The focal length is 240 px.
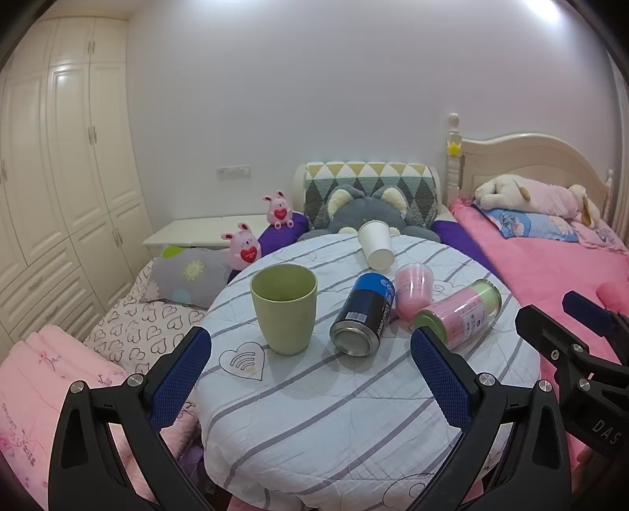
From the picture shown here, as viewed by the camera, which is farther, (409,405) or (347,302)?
(347,302)

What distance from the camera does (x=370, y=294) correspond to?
30.4cm

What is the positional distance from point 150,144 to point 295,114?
1159 millimetres

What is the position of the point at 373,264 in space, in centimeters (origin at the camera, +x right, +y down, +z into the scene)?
(12.1, 1.2, 44.9)

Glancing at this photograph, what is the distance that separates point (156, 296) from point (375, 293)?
1193 mm

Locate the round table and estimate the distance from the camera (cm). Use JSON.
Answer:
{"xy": [353, 424], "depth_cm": 20.6}

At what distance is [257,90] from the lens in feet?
3.625

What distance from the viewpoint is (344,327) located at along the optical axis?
0.895 feet

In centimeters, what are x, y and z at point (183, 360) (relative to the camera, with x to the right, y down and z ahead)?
(-5.0, 4.0, 8.0)

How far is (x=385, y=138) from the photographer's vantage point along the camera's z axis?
112.1 cm

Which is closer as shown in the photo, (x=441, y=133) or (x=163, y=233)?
(x=441, y=133)

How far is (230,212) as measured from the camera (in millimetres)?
1573

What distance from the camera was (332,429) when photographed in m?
0.203

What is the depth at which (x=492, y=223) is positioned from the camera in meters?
0.907

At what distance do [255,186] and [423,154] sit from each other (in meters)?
1.011

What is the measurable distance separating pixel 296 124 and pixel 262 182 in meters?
0.418

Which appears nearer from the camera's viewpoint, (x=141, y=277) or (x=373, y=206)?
(x=373, y=206)

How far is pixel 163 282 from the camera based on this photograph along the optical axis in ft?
3.578
